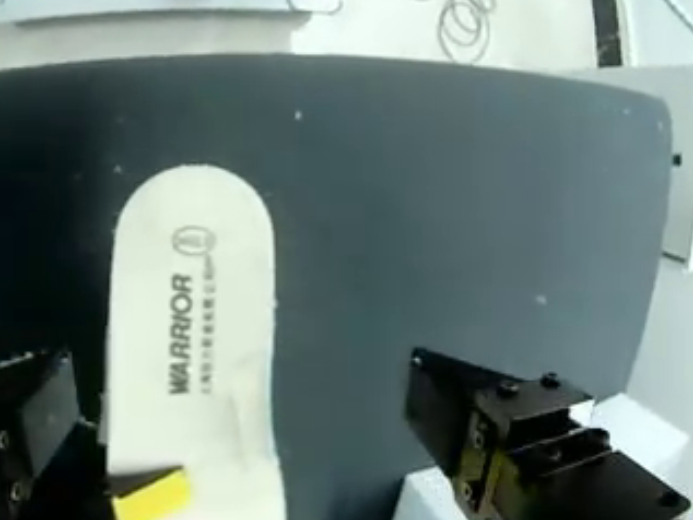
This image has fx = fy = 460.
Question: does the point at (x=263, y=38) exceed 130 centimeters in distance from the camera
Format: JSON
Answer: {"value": false}

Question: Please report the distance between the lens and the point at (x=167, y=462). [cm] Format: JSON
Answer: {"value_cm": 17.7}

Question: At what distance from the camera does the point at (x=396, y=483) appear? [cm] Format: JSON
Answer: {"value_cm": 44.2}

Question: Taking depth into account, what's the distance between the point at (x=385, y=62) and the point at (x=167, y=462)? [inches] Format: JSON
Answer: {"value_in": 11.3}

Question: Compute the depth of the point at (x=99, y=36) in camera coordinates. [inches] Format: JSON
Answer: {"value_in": 30.8}

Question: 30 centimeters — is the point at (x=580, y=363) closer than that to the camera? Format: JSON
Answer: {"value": false}

